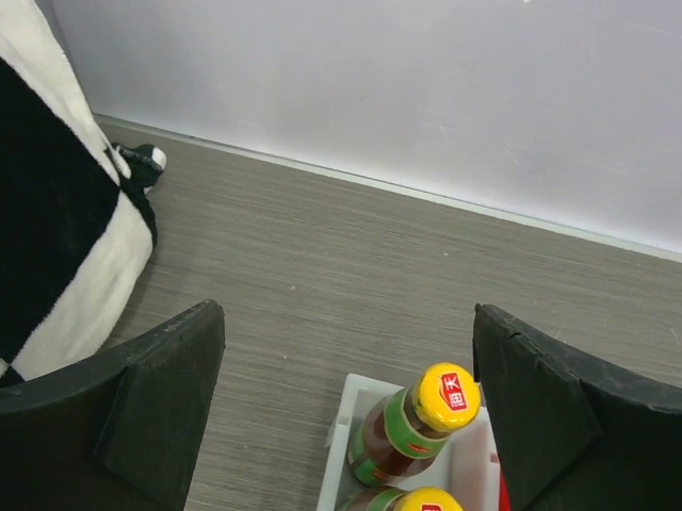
Need depth of pixel (130, 316) from the camera. Give it in millimetres. Answer in JSON.
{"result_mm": 425}
Pixel (459, 225) nearer to the lens than pixel (167, 293)? Answer in JSON.
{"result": false}
At what distance from the camera does pixel (466, 61) appear? Give it in millimetres. Answer in JSON.
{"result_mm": 425}
Tell me the distance from the viewpoint to pixel (130, 70). Give it in millimetres. Answer in JSON.
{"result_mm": 508}
